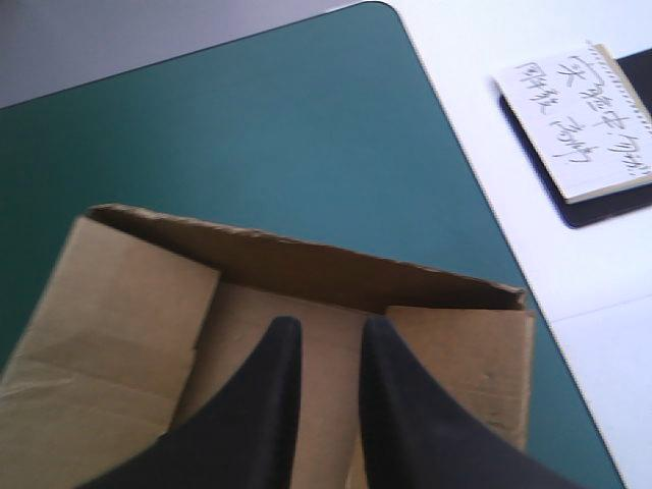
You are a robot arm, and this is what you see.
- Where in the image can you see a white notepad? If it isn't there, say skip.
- (576,107)
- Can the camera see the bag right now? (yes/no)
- No
